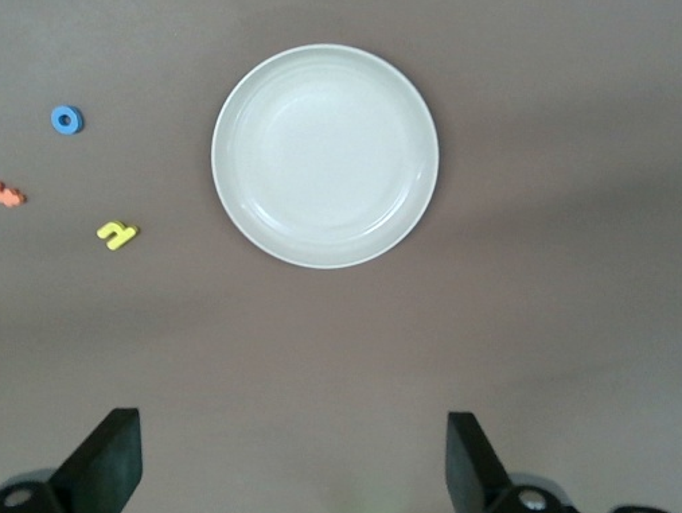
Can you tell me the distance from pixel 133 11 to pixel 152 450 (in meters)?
0.472

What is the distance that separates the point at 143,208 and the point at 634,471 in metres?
0.605

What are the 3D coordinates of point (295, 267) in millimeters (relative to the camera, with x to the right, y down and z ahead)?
(-46, 10, 517)

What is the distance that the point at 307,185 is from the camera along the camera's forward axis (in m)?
0.481

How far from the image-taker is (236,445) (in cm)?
60.3

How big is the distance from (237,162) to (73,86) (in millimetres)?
163

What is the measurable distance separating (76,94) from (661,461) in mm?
717

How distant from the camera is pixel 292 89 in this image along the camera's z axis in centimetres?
44.6

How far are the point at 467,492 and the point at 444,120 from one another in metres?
0.380

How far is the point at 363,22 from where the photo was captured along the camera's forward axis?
430mm

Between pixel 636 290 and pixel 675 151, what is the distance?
0.450 feet

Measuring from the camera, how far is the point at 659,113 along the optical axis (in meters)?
0.451

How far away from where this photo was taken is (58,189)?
0.493 metres

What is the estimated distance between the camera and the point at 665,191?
1.566ft

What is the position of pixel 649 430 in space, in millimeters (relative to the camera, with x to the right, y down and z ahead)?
(335, 189, 576)

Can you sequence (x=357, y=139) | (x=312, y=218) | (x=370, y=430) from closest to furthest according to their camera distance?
(x=357, y=139) < (x=312, y=218) < (x=370, y=430)

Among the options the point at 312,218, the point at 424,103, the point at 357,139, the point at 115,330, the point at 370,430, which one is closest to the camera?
the point at 424,103

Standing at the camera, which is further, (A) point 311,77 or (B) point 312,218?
(B) point 312,218

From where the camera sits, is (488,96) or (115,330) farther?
(115,330)

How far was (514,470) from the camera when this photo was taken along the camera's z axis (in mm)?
603

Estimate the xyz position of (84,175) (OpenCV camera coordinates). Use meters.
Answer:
(-0.245, -0.077, 0.487)

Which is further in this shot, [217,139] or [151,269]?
[151,269]

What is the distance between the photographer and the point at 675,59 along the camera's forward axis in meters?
0.435
